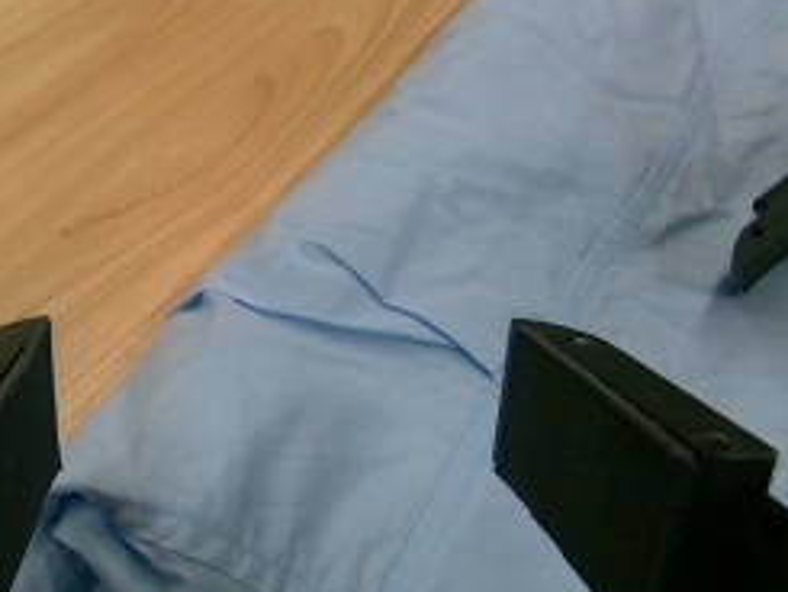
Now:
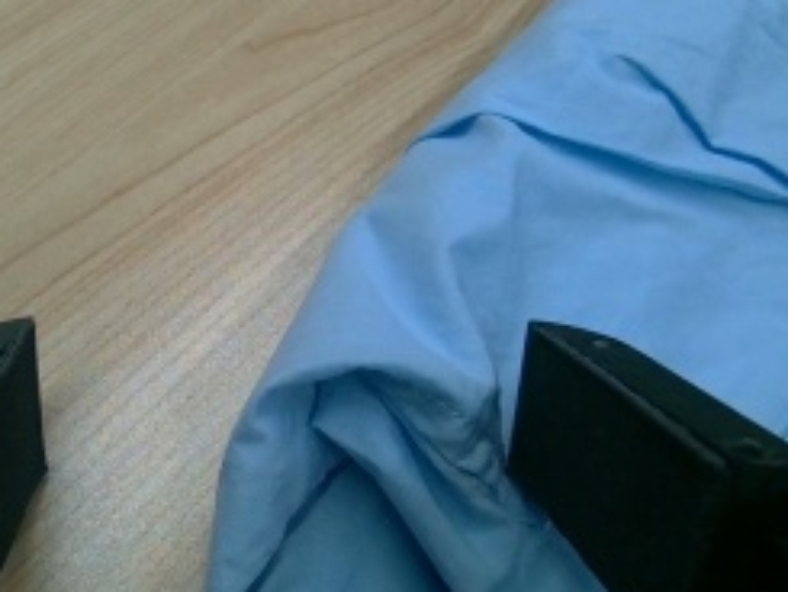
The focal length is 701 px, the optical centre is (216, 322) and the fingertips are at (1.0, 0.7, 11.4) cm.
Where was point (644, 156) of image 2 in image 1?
[327, 319]
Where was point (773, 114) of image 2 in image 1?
[440, 272]
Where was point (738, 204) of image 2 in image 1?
[407, 347]
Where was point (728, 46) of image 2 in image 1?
[401, 223]
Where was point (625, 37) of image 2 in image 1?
[315, 226]
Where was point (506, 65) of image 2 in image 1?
[239, 248]
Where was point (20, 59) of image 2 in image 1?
out of view
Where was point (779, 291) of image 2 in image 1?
[432, 413]
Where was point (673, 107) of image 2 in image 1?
[354, 278]
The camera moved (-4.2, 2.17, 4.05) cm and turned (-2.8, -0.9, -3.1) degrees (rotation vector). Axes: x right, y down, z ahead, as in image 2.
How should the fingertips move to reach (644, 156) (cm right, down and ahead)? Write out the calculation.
Match in image 1: (327, 319)
Lens distortion: small
Without the rotation = (327, 319) rotated by (2.8, 0.9, 3.1) degrees = (339, 291)
Shift in x = 339 - 644 = -305 px
Pixels from centre = 339 - 216 = 123 px
Depth = (focal length * move right - pixels from centre * move ahead) / shift = (701 * (-4.2) - 123 * 4.05) / (-305) = (-2944.2 - 498.15) / (-305) = -3442.35 / (-305) = 11.3 cm
Right of the camera = (x - centre x) * depth / focal length = (644 - 216) * 11.3 / 701 = 6.9 cm
Down from the camera = (y - centre y) * depth / focal length = (156 - 322) * 11.3 / 701 = -2.7 cm
From the fingertips = (right, down, depth) - fingertips = (6.9, -2.7, 11.3) - (1.0, 0.7, 11.4) = (5.9, -3.4, -0.1) cm
Between the fingers? no
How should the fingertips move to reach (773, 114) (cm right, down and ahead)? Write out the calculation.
Match in image 1: (440, 272)
Lens distortion: small
Without the rotation = (440, 272) rotated by (2.8, 0.9, 3.1) degrees = (457, 250)
Shift in x = 457 - 773 = -316 px
Pixels from centre = 457 - 216 = 241 px
Depth = (focal length * move right - pixels from centre * move ahead) / shift = (701 * (-4.2) - 241 * 4.05) / (-316) = (-2944.2 - 976.05) / (-316) = -3920.25 / (-316) = 12.4 cm
Right of the camera = (x - centre x) * depth / focal length = (773 - 216) * 12.4 / 701 = 9.9 cm
Down from the camera = (y - centre y) * depth / focal length = (114 - 322) * 12.4 / 701 = -3.7 cm
From the fingertips = (right, down, depth) - fingertips = (9.9, -3.7, 12.4) - (1.0, 0.7, 11.4) = (8.9, -4.4, 1.0) cm
Between the fingers? no
